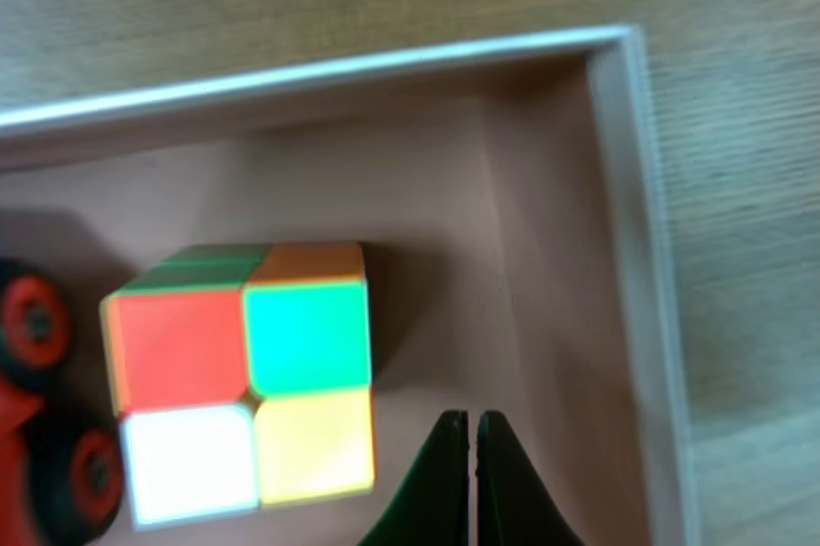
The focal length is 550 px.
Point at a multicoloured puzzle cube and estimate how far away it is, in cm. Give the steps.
Pixel: (237, 343)
Edge pixels: (114, 394), (369, 357)
Size in the image = √((369 − 114)² + (394 − 357)²) = 258 px
Physical size ≈ 5.0 cm
Depth = focal length × physical size ÷ size in the image = 550 × 5.0 ÷ 258 = 10.7 cm
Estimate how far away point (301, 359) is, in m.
0.116
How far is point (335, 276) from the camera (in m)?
0.118
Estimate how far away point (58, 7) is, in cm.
14.1
